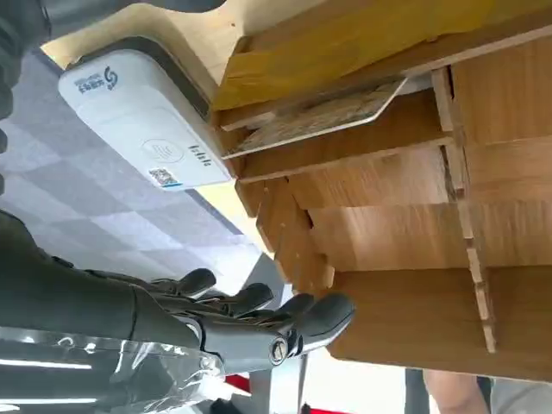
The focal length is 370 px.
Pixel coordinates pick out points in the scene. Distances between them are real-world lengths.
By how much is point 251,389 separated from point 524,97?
129.2cm

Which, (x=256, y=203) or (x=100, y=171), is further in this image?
(x=100, y=171)

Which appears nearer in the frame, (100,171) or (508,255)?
(508,255)

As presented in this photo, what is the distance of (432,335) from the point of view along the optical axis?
0.22 meters

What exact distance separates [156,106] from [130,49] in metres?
0.04

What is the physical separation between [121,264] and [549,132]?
137.65 inches

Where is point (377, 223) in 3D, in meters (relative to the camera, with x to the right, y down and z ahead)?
(0.062, 0.010, 0.232)

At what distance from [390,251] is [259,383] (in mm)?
1149

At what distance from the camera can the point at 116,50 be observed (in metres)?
0.21

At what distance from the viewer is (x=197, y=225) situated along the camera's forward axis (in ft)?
7.37

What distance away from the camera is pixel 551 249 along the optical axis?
0.20m

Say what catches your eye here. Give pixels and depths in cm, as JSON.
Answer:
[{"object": "white sensor", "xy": [138, 121], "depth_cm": 24.3}]

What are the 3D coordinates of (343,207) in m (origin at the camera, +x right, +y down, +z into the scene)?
(0.040, 0.000, 0.223)

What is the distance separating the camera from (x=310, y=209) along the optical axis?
0.24m

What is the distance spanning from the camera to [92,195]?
215.2 centimetres

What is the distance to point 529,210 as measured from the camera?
190 mm

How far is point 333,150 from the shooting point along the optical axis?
169 mm

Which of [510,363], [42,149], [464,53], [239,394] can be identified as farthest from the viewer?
[42,149]
